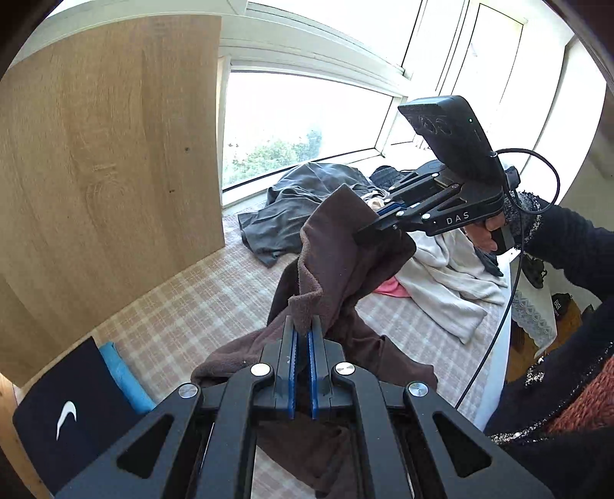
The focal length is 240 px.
Checking: how far is the surface at <353, 399> from my camera right now?
Answer: 6.7 cm
Depth comparison between the surface at <461, 337> and the surface at <130, 314>: which is farther?
Answer: The surface at <461, 337>
Work out how far the surface at <282, 145> is from the camera's viewpoint.
Answer: 61.3 cm
I'd like to know which is nearer the camera: the surface at <138, 353> or the surface at <360, 106>.
Answer: The surface at <138, 353>
I'd like the distance from the camera to the surface at <334, 122>.
Answer: 70.5 cm
